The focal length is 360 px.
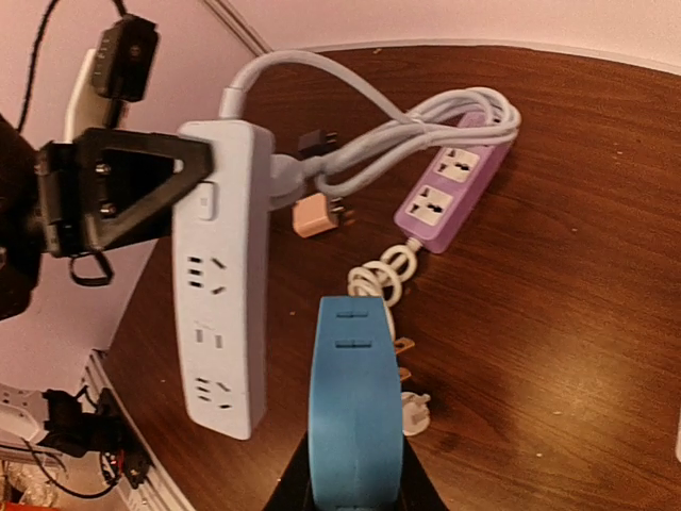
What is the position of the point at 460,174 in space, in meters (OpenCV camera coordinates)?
(0.106, -0.073, 0.319)

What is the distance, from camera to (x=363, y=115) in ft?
1.502

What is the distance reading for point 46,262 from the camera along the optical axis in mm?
489

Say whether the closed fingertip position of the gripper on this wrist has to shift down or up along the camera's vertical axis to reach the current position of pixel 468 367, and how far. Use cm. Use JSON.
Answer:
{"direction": "down", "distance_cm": 4.1}

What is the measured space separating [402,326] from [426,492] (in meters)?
0.264

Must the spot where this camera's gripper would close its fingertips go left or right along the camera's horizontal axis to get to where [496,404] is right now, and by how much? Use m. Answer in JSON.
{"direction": "right", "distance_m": 0.120}

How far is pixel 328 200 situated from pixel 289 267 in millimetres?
90

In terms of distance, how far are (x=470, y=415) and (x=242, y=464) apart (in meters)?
0.254

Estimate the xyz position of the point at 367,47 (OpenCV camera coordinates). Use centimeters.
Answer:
(3.6, -33.4, 52.1)

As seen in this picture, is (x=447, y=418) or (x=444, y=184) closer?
(x=447, y=418)

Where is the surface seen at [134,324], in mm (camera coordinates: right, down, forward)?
(-366, 123, 545)

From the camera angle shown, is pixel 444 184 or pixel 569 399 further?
pixel 444 184

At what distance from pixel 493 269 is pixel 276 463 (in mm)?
288

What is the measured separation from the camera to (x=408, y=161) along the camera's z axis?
1.290 feet

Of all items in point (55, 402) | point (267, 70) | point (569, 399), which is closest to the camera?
point (569, 399)

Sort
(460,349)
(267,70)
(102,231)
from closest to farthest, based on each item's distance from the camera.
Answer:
(102,231), (460,349), (267,70)

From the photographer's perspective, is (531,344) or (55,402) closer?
(531,344)

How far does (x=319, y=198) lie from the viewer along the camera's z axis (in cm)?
39.6

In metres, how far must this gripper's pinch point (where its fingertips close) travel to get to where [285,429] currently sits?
0.283

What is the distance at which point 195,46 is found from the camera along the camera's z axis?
1.946ft

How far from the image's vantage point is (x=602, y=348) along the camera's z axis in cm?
23.0

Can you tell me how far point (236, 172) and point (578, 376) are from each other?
279 millimetres

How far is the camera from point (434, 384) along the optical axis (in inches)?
11.37

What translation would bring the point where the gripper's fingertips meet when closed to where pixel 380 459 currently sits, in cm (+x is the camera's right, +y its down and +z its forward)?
(0.4, -1.9, -3.6)

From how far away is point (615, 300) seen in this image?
0.237m

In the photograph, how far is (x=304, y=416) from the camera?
1.094ft

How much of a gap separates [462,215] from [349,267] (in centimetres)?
12.7
